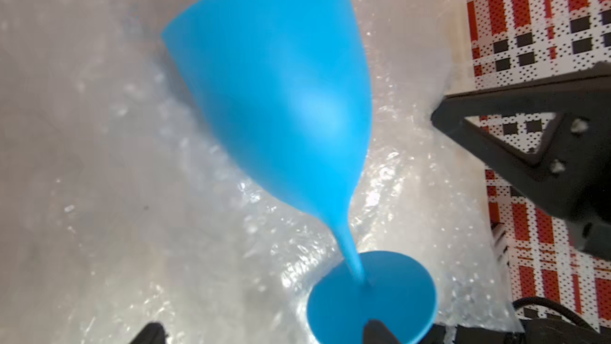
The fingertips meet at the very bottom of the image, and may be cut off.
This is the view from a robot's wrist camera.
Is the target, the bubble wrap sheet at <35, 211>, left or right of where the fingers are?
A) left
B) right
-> A
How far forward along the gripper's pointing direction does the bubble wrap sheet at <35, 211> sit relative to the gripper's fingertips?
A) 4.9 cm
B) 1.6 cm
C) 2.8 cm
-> A
